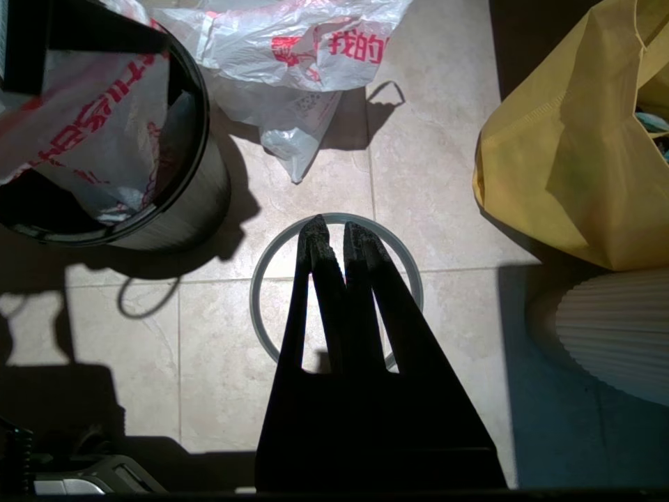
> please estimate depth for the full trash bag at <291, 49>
Depth: 41.6 centimeters.
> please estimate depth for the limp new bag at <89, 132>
Depth: 28.1 centimeters.
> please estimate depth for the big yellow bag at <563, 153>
Depth: 51.8 centimeters.
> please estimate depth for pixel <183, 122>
Depth: 41.8 centimeters.
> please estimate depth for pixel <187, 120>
Depth: 42.0 centimeters.
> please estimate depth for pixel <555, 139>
Depth: 51.4 centimeters.
